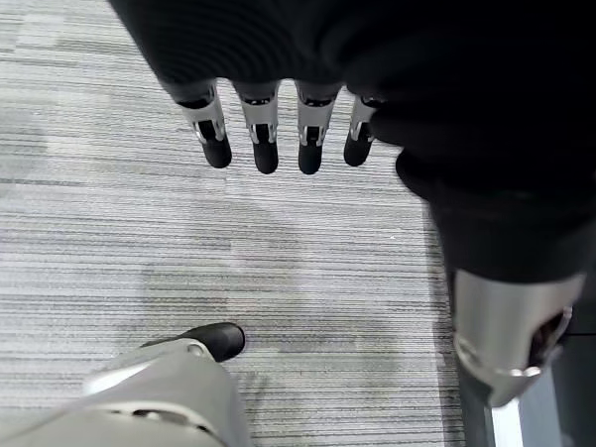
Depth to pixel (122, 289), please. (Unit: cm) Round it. 56
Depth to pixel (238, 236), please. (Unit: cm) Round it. 61
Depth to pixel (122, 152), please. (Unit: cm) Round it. 63
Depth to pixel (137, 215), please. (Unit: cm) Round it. 60
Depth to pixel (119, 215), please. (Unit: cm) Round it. 59
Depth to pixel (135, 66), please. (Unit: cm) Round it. 68
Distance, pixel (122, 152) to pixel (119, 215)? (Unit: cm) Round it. 13
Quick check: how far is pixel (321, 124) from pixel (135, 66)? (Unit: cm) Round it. 69
